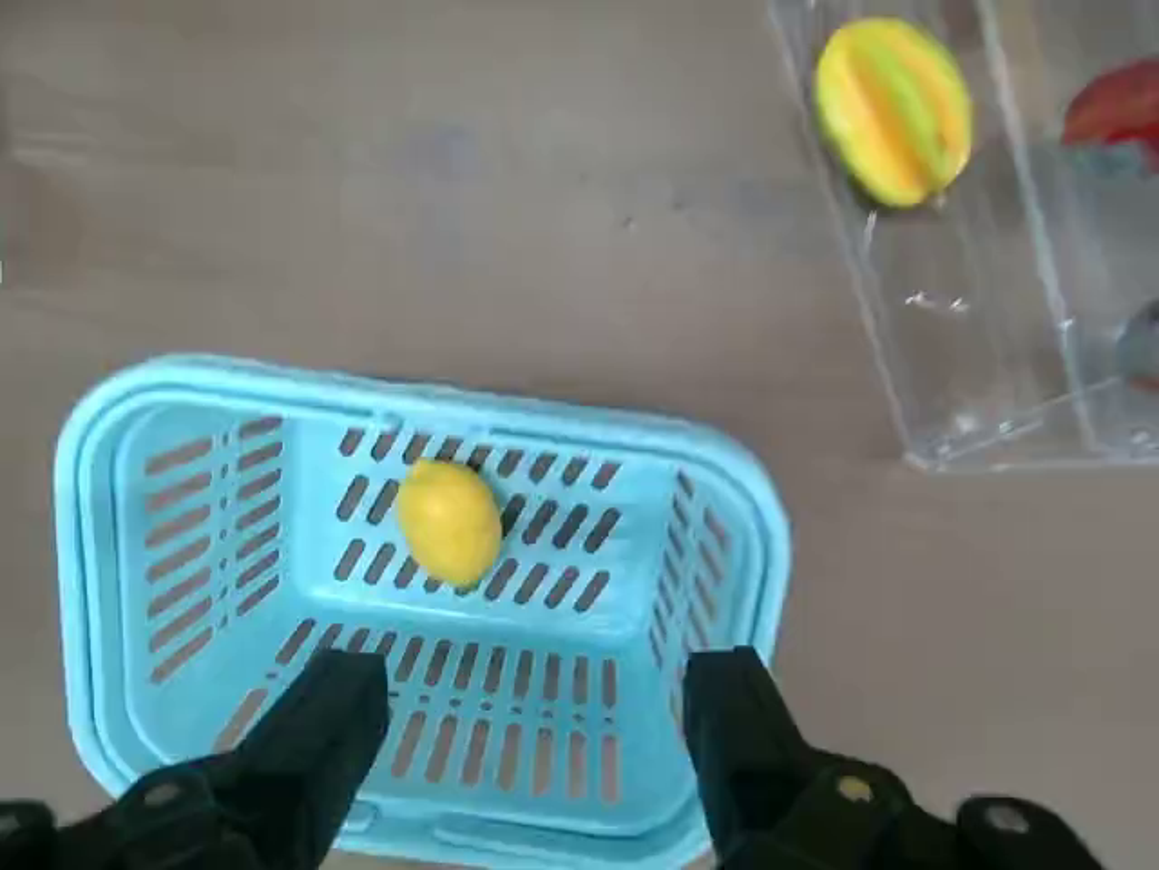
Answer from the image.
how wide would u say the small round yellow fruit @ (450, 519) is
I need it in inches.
3.0 in or so.
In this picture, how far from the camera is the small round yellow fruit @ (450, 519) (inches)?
About 18.0 in.
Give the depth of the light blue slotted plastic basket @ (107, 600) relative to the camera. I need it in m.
Maybe 0.343 m.
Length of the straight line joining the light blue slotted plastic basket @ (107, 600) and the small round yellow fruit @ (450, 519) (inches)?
Estimated: 7.4 in.
